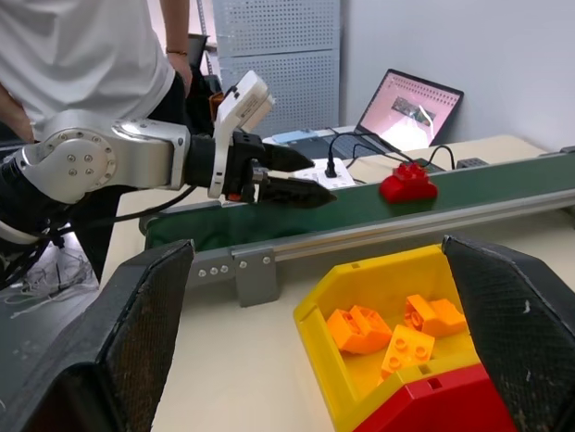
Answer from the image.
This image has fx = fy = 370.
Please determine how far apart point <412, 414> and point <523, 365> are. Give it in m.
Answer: 0.169 m
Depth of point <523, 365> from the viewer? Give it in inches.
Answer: 2.8 in
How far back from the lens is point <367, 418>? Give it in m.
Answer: 0.226 m
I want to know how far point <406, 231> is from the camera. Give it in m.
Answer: 0.391 m
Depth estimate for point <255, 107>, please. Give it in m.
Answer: 0.309 m
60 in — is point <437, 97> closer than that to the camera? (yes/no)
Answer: Yes
